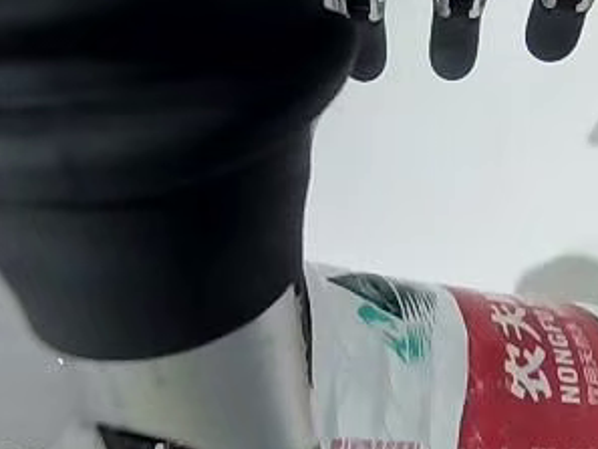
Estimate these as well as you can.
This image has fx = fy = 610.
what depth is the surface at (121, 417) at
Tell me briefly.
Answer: Close to 72 millimetres.
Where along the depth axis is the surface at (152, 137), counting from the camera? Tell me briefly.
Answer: I'd say 51 millimetres.
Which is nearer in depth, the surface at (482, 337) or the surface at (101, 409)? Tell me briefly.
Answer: The surface at (101, 409) is nearer the lens.
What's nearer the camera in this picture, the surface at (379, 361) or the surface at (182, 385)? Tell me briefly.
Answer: The surface at (182, 385) is nearer.
